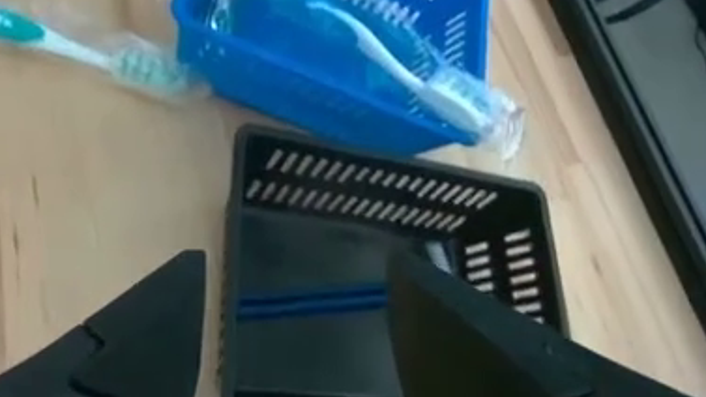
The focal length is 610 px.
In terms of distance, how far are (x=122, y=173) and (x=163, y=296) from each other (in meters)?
0.20

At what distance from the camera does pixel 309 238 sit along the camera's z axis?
0.29 meters

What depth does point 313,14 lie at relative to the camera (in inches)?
11.71

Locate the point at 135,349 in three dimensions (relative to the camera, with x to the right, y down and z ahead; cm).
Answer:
(-2.4, 1.7, 6.6)

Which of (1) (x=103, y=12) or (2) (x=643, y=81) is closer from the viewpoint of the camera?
(1) (x=103, y=12)

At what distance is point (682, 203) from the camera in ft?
1.37

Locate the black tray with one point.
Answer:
(379, 296)

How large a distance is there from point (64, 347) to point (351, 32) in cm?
25.1

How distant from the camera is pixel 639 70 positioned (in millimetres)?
2001

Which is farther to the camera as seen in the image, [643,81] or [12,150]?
[643,81]

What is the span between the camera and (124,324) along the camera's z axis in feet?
0.23

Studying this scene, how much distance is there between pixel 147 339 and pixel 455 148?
30.6 cm

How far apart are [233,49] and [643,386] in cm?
21.3

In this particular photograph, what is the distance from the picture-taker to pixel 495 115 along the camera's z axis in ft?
0.92

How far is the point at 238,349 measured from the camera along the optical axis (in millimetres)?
258

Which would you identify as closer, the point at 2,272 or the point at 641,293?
the point at 2,272

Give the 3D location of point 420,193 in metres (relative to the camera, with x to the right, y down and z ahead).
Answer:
(0.030, -0.002, 0.291)

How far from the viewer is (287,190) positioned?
277 millimetres
